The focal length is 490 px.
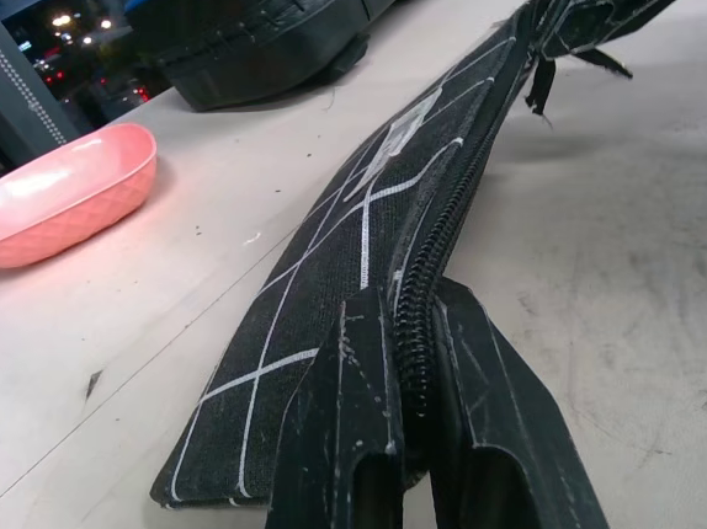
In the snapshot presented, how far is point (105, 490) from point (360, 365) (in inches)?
5.60

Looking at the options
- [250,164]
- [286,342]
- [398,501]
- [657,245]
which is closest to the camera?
[398,501]

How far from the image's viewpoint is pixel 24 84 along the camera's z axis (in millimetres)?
651

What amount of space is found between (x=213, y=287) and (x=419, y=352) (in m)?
0.184

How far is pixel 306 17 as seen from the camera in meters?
0.370

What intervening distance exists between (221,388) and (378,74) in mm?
333

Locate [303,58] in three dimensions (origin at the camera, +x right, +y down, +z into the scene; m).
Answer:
(-0.039, -0.162, 0.383)

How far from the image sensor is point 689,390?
0.412 feet

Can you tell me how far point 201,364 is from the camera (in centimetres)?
19.7

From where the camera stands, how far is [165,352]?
0.693ft

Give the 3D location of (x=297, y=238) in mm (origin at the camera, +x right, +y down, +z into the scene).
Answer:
(-23, -11, 202)

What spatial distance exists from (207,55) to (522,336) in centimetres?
36.3

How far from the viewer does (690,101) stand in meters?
0.227

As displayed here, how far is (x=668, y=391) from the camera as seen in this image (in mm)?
127

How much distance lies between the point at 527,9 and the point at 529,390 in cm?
16.2

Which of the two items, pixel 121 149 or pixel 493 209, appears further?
pixel 121 149

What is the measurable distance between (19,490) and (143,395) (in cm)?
5.2

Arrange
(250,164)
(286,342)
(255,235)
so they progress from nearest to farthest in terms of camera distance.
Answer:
(286,342)
(255,235)
(250,164)

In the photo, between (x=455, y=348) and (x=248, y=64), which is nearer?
(x=455, y=348)

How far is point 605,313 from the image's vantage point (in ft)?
0.503

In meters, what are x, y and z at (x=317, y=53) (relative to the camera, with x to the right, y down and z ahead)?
(-0.028, -0.167, 0.385)

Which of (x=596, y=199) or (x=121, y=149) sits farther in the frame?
(x=121, y=149)

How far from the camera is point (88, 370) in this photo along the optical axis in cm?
21.8
